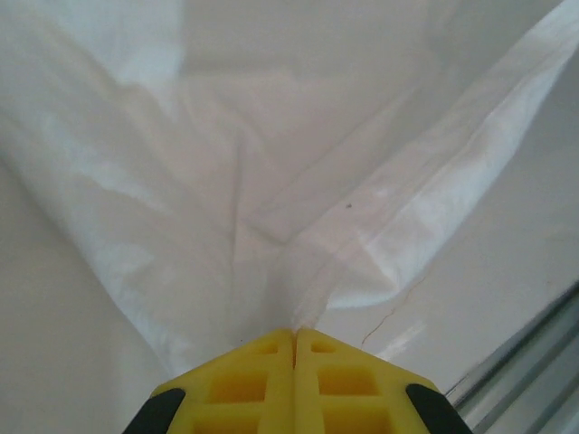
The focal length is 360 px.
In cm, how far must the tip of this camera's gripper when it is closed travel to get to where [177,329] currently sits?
14.9

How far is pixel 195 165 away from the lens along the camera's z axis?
0.25 m

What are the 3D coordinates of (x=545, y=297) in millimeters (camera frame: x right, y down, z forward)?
(218, 69, 301)

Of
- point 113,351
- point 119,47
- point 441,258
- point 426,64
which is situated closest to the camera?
point 113,351

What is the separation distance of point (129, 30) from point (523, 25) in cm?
39.6

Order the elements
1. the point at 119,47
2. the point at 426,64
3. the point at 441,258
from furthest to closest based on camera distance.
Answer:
the point at 426,64 → the point at 441,258 → the point at 119,47

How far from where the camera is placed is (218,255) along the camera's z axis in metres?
0.24

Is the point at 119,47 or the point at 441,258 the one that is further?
the point at 441,258

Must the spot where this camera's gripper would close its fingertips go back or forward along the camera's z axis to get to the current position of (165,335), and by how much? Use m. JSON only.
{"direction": "forward", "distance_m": 0.123}

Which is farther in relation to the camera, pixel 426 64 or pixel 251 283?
pixel 426 64

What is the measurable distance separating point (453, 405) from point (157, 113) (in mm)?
298

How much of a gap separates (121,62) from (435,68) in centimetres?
26.9

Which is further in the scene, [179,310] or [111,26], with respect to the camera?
[111,26]

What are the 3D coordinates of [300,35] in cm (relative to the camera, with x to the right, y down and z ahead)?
(0.9, -15.2, 29.7)

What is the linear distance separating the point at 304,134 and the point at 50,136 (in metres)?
0.17

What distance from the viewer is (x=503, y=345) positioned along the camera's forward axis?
279 mm

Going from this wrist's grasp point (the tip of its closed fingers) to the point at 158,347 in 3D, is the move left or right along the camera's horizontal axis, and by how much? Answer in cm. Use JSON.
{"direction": "left", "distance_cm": 8.1}

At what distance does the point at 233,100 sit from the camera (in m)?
0.27

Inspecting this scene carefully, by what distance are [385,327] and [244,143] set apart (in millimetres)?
169

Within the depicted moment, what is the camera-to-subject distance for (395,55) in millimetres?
320

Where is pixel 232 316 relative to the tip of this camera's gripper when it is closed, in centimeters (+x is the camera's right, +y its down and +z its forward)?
(-3.9, 2.9, 13.6)

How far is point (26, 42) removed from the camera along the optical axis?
0.24 meters

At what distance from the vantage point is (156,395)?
6.2cm

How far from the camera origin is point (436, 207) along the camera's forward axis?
0.15 meters

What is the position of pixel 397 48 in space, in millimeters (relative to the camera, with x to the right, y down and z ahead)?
(98, -154, 323)

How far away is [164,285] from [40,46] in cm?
18.2

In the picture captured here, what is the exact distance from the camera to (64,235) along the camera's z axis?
0.21m
